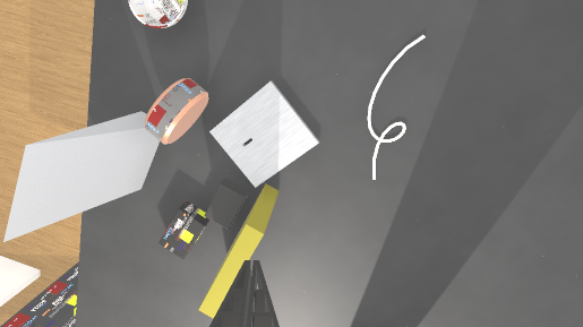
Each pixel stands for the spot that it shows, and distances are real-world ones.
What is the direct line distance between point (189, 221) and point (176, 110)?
Approximately 7.1 inches

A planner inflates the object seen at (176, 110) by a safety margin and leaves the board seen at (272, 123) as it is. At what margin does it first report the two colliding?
Approximately 1.0 inches

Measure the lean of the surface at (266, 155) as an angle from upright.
Approximately 90 degrees

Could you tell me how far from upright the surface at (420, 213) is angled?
Approximately 90 degrees

